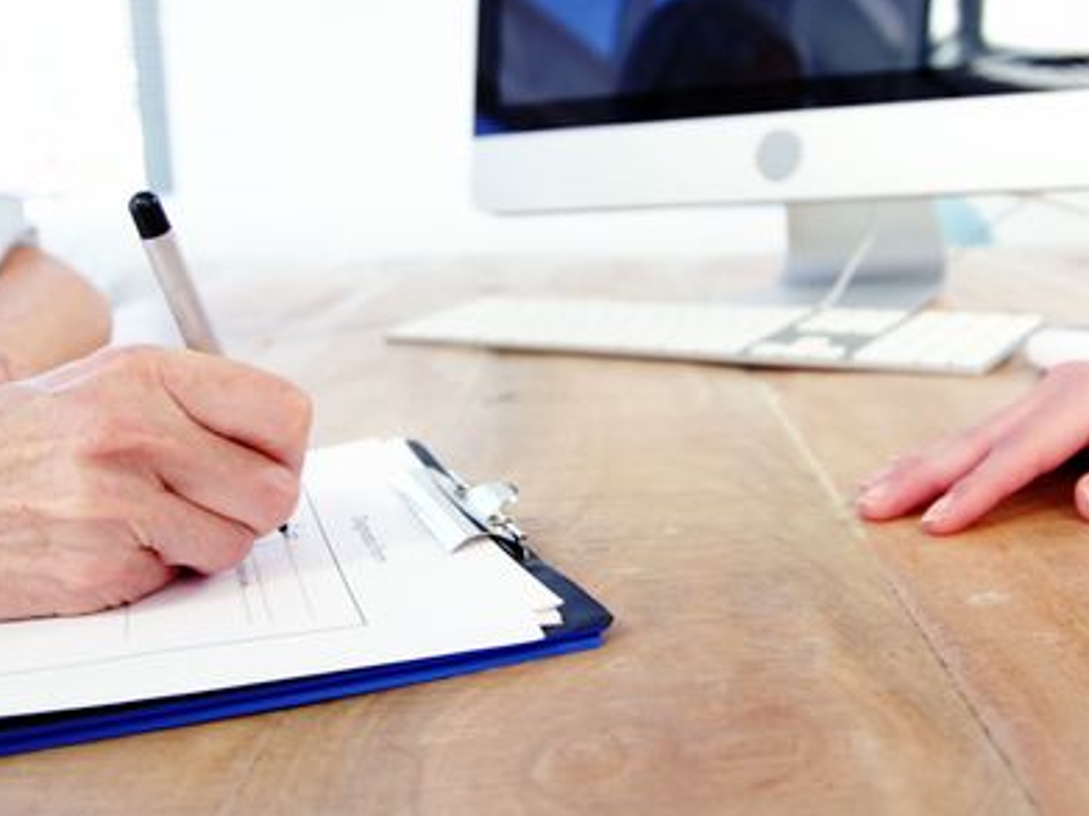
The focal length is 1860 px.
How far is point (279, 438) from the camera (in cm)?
67.3
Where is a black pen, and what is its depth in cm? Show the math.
Position in the image: (174, 277)
Endpoints: (137, 193), (285, 533)
Size in pixels = sqrt((285 - 137)**2 + (533 - 193)**2) = 371 px
Actual size ~ 14.4 cm
Depth = focal length * actual size / size in pixels = 1860 * 14.4 / 371 = 72.2 cm
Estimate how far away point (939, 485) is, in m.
0.767
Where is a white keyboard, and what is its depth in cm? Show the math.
Position in the image: (733, 332)
Endpoints: (399, 327), (1023, 338)
Size in pixels = sqrt((1023 - 399)**2 + (338 - 327)**2) = 624 px
Actual size ~ 37.4 cm
Depth = focal length * actual size / size in pixels = 1860 * 37.4 / 624 = 111.5 cm
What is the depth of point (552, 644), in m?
0.641
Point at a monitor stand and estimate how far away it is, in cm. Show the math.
Position in the image: (875, 249)
Endpoints: (786, 257), (942, 249)
Size in pixels = sqrt((942 - 786)**2 + (257 - 249)**2) = 156 px
Actual size ~ 11.0 cm
Depth = focal length * actual size / size in pixels = 1860 * 11.0 / 156 = 131.2 cm
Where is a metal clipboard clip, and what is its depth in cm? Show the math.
Position in the image: (469, 508)
Endpoints: (405, 441), (533, 555)
Size in pixels = sqrt((533 - 405)**2 + (555 - 441)**2) = 171 px
Actual size ~ 6.8 cm
Depth = focal length * actual size / size in pixels = 1860 * 6.8 / 171 = 74.0 cm
